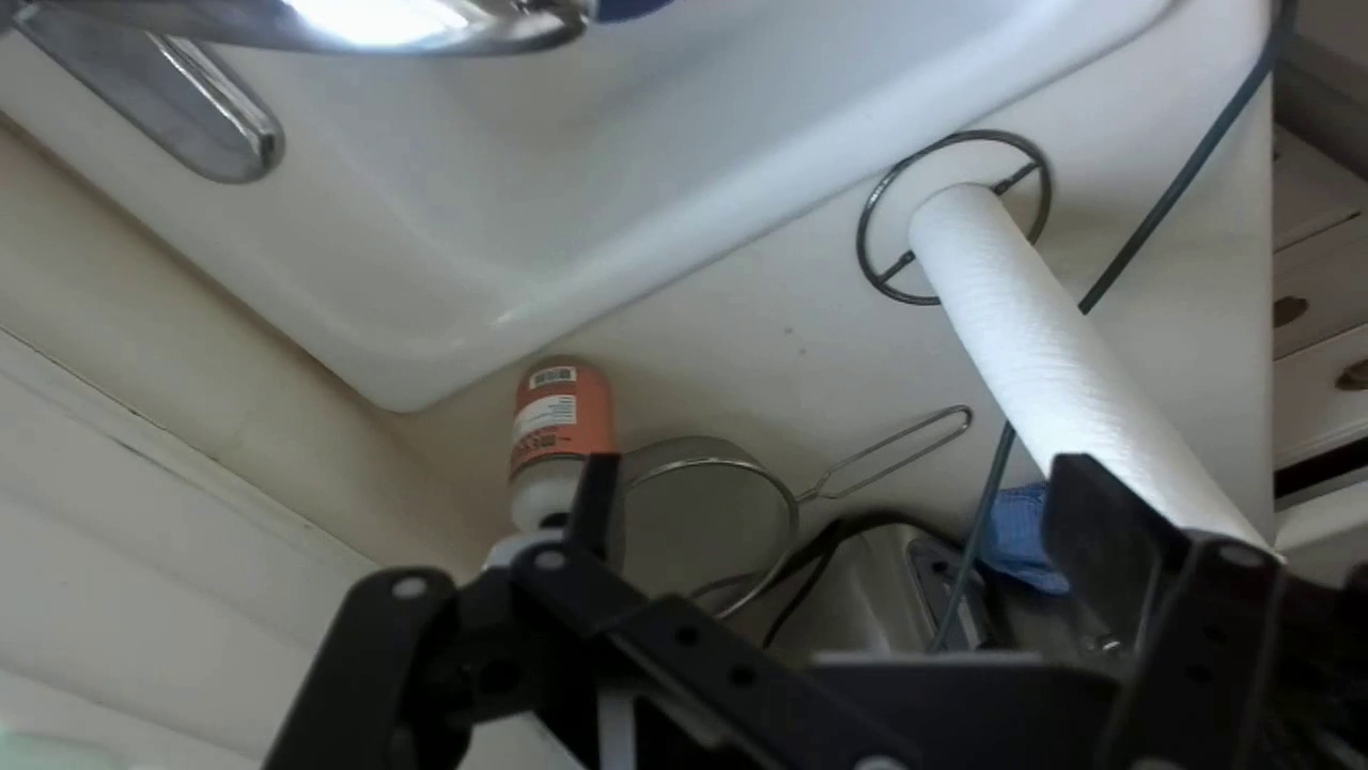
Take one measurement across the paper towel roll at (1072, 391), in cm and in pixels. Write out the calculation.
Actual span ≈ 5.7 cm
Opposite edges: (1020, 433), (1115, 359)
Span in the image = √((1115 − 1020)² + (433 − 359)²) = 120 px
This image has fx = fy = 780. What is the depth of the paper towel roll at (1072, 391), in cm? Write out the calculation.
Distance = focal length × actual span / span in the image = 780 × 5.7 / 120 = 37.0 cm
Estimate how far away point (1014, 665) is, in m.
0.096
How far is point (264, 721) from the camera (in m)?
0.422
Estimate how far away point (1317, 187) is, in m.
1.140
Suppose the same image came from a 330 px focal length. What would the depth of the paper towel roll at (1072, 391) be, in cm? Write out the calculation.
Distance = focal length × actual span / span in the image = 330 × 5.7 / 120 = 15.7 cm
